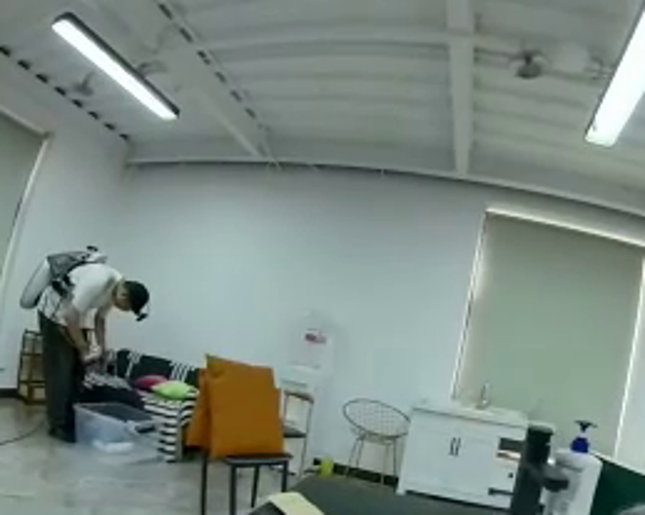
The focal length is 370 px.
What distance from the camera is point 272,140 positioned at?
4035mm

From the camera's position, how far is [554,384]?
2626mm

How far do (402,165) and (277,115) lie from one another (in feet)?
3.944

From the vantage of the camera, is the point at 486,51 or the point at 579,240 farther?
the point at 579,240

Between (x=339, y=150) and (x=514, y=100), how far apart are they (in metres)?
1.689

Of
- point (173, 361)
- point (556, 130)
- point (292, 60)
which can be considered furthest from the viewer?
point (173, 361)

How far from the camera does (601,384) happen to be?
249.1 cm

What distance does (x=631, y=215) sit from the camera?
2.838m

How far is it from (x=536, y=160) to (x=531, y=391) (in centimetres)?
203.2

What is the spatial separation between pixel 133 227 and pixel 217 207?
3.751 feet

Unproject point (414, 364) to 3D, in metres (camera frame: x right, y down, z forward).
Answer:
(0.750, 0.884, 3.027)

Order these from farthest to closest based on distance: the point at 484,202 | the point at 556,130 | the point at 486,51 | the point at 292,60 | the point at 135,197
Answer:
the point at 135,197 → the point at 484,202 → the point at 292,60 → the point at 556,130 → the point at 486,51

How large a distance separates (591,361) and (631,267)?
1.011 metres

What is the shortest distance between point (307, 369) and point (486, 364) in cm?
152.8

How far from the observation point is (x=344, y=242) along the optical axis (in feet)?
11.886

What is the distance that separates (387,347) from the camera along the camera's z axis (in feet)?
10.355

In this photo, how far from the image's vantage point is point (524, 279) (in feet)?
9.873

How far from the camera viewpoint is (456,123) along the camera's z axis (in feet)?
8.758

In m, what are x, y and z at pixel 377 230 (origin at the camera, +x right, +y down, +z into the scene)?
(0.490, -0.259, 3.563)

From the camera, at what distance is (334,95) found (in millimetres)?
3155

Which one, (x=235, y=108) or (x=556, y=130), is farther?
(x=235, y=108)

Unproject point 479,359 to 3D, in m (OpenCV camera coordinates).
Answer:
(1.299, 0.826, 2.901)
